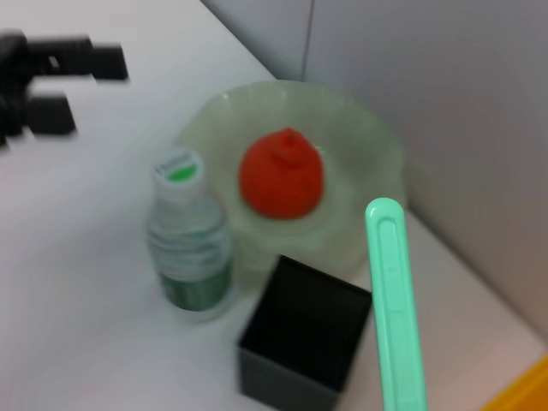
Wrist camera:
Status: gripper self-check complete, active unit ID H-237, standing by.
> distance camera the spot at 193,276
Report lengths in cm.
36.7 centimetres
> The spot at 509,20 closer than 21 centimetres to the lens?
no
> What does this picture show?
A tabletop seen from a wrist-mounted camera, with a pale bowl holding a red object, a small clear bottle, an open black box and a mint-green stick-like object.
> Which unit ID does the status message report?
H-237
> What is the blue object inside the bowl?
The object there is red, not blue.
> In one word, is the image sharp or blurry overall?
Blurry
